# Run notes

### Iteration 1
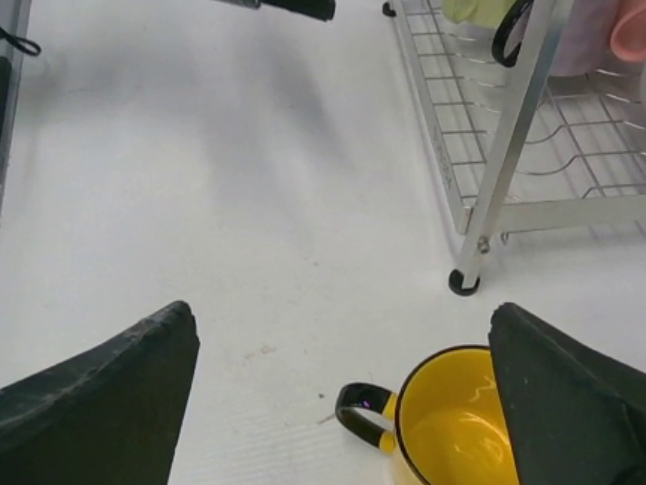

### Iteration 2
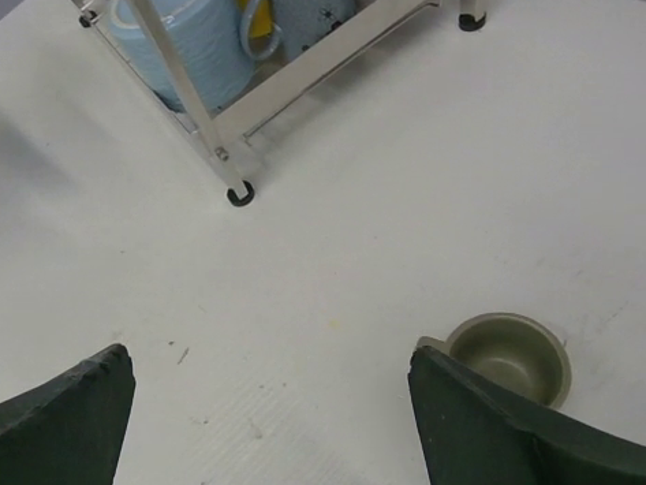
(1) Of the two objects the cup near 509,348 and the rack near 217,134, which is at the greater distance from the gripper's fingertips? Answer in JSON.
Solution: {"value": "rack"}
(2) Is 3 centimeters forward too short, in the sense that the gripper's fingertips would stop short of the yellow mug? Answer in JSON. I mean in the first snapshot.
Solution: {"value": true}
